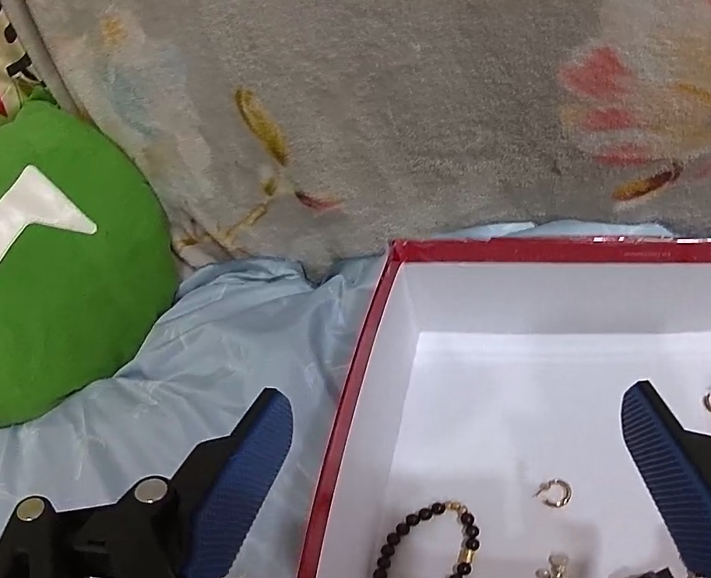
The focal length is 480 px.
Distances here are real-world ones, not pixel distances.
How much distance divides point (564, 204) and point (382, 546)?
27.9 cm

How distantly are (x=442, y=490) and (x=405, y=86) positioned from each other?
259 millimetres

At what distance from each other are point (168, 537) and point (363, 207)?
1.101 feet

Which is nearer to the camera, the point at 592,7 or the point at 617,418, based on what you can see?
the point at 592,7

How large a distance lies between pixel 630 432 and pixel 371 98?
0.27 m

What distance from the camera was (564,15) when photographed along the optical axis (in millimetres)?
226

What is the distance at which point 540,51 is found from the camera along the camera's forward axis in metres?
0.25

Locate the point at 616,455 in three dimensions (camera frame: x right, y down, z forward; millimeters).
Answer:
(156, 107, 252)

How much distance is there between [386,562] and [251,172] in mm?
309

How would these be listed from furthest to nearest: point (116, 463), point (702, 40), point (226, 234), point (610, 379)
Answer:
point (226, 234) > point (116, 463) > point (610, 379) > point (702, 40)

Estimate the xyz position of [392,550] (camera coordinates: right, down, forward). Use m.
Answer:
(0.015, 0.151, 0.248)

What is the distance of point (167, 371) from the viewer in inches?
15.72

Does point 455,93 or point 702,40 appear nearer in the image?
point 702,40

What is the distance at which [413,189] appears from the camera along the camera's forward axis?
36.7 centimetres

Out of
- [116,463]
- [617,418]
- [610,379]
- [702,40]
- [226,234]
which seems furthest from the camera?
[226,234]

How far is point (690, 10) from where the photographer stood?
0.19 m

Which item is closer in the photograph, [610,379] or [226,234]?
[610,379]

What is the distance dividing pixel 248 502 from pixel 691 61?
31.6 centimetres

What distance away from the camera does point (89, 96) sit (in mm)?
393

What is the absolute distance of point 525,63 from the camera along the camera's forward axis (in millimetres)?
260

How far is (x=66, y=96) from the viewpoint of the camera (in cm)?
40.6

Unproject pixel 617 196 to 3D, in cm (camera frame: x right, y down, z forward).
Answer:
(19.5, -6.9, 31.7)

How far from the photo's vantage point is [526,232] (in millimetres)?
355
